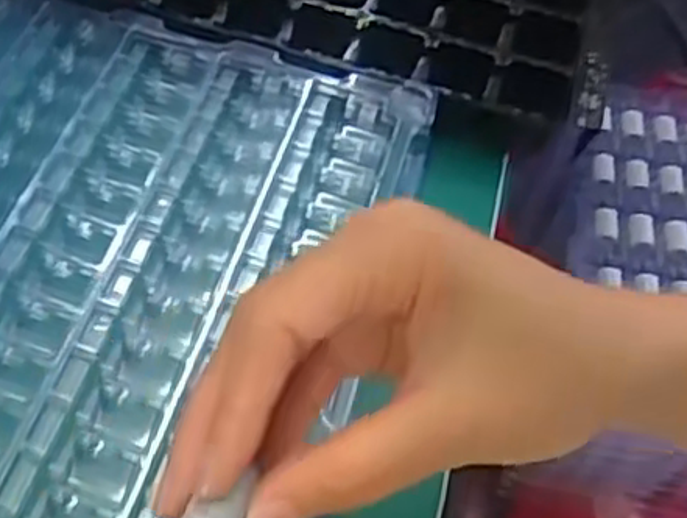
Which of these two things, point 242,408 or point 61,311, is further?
point 61,311

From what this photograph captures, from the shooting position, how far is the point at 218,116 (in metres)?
0.399

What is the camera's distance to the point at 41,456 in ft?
0.973

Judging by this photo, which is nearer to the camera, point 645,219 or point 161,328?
point 161,328

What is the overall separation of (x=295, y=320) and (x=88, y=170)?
18.8 cm

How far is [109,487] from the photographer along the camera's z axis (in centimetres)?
29.9

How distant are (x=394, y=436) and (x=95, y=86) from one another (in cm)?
23.5

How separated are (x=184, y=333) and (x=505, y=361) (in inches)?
5.57

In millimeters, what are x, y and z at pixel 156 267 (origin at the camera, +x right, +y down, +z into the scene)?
(-71, 3, 352)

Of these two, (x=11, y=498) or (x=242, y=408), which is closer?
(x=242, y=408)

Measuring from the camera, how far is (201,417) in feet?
0.712

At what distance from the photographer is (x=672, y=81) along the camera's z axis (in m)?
0.950

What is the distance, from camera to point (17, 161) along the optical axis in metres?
0.365

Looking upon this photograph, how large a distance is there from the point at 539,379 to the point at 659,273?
345 millimetres

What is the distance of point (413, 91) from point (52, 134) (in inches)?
6.06

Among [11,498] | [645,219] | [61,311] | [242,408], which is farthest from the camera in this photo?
[645,219]

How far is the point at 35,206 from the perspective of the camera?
1.153ft

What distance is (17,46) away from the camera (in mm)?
399

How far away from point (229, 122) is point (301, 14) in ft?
0.236

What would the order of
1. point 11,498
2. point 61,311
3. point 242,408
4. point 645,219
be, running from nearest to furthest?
point 242,408, point 11,498, point 61,311, point 645,219

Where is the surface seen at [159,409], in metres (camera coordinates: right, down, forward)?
(-0.062, 0.051, 0.314)

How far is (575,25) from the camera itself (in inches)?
17.72

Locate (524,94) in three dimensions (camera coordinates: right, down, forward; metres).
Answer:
(0.080, -0.074, 0.433)
